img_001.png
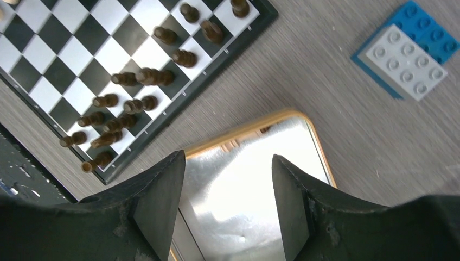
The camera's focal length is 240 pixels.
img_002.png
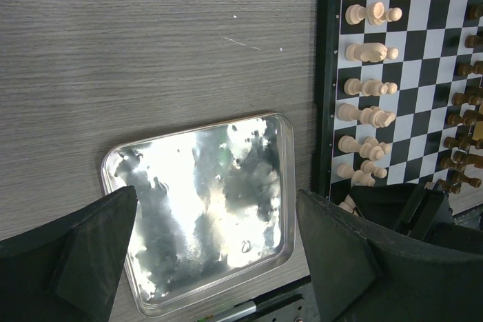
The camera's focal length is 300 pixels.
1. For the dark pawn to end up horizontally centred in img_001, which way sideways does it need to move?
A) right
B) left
A) right
